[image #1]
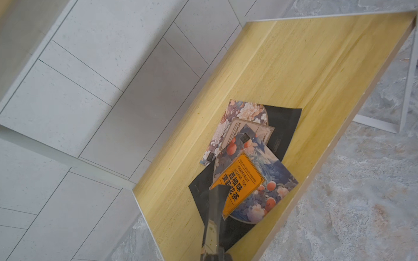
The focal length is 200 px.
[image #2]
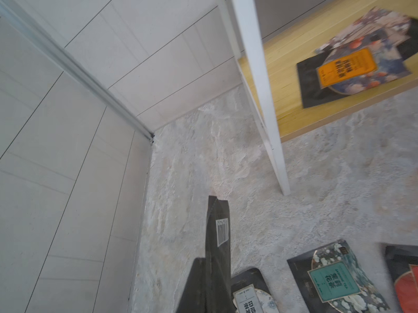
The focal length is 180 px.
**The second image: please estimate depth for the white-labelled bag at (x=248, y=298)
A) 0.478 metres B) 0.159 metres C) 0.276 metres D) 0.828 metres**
C

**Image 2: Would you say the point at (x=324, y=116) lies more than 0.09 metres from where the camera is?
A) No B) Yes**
B

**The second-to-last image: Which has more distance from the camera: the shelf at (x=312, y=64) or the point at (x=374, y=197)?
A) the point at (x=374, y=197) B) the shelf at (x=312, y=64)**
A

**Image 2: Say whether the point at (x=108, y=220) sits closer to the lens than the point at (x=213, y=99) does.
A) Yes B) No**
A

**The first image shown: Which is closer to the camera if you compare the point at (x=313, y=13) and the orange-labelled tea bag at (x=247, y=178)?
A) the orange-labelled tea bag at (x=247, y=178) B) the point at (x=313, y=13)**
A

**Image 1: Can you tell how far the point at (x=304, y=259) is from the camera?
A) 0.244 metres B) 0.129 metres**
A

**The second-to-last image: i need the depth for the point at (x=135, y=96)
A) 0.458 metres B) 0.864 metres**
A

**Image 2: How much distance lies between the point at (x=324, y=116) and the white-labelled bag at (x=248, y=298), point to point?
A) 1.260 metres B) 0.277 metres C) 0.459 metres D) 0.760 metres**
B

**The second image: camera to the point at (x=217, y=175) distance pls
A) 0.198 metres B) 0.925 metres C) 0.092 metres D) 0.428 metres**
D

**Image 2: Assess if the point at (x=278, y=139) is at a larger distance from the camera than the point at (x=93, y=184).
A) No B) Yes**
A

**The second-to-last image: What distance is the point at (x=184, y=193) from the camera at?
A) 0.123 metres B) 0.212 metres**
B

